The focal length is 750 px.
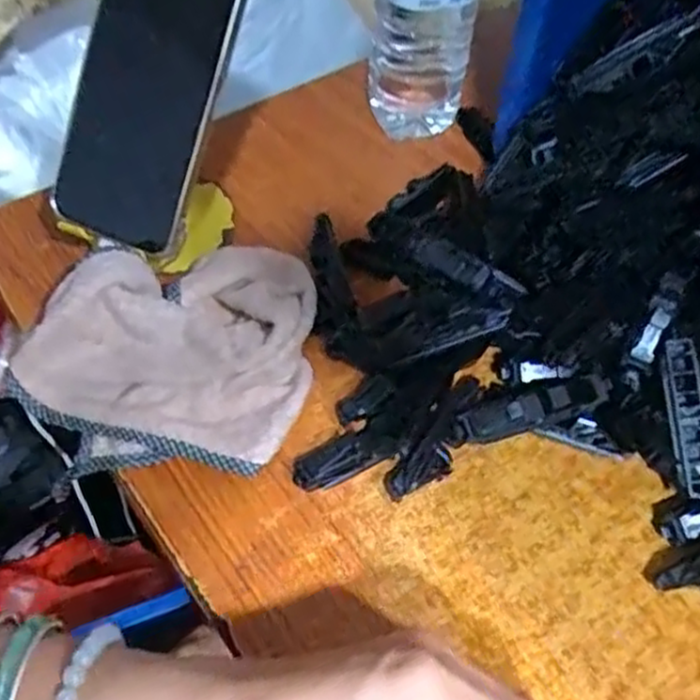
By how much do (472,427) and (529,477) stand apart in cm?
4.1

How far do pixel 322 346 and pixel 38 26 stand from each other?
49.3cm

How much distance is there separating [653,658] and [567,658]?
1.49 inches

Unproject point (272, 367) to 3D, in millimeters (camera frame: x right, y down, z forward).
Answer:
(-41, 9, 394)

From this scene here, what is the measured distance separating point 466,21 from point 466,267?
7.33 inches

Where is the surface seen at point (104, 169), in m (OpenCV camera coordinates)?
(-0.145, -0.107, 0.438)

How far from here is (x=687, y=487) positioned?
357 mm

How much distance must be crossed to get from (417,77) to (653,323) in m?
0.259

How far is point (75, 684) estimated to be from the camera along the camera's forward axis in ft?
0.878

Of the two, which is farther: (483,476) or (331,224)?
(331,224)

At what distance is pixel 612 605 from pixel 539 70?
306 millimetres

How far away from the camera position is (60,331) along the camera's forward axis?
1.281 feet

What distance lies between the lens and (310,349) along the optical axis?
416mm

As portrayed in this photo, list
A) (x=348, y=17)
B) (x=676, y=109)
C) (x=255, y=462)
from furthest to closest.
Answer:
(x=348, y=17) → (x=676, y=109) → (x=255, y=462)

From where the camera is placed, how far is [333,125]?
21.30 inches

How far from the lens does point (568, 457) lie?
394mm

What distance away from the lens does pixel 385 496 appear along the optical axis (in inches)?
14.69

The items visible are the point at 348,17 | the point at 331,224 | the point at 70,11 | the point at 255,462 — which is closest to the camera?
the point at 255,462

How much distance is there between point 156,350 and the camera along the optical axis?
0.392 metres

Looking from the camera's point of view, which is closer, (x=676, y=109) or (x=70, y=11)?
(x=676, y=109)

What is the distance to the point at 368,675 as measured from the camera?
0.836 ft

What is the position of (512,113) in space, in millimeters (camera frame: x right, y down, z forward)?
(102, -148, 468)

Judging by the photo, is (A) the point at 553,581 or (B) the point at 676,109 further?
(B) the point at 676,109
